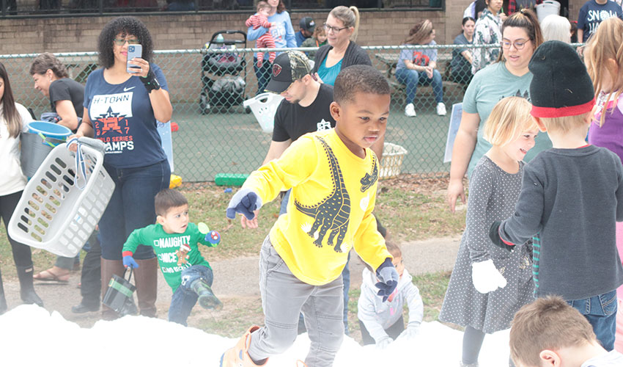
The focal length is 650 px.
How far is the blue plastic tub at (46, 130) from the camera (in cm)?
447.7
